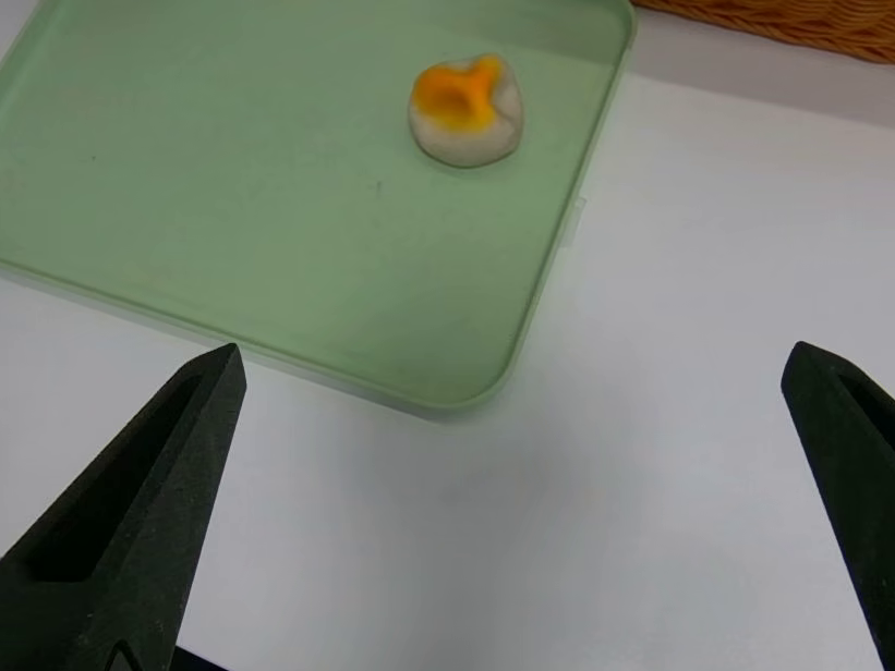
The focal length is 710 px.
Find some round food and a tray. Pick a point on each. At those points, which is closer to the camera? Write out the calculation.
Round food: pixel (467, 99), depth: about 35.1 cm
Tray: pixel (185, 172), depth: about 41.4 cm
Compare the depths: 35.1 < 41.4
Closer to the camera: round food
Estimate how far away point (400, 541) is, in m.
0.332
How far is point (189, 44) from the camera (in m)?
0.446
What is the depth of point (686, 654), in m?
0.300
